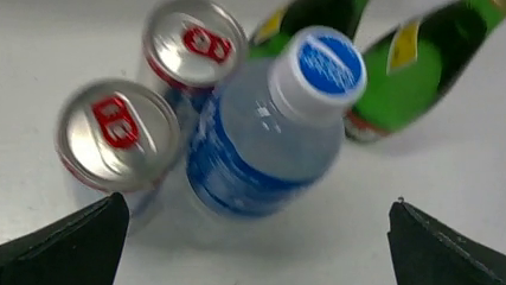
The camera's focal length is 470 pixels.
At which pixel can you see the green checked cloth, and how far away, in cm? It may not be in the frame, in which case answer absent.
absent
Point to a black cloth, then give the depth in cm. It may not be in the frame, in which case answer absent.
absent
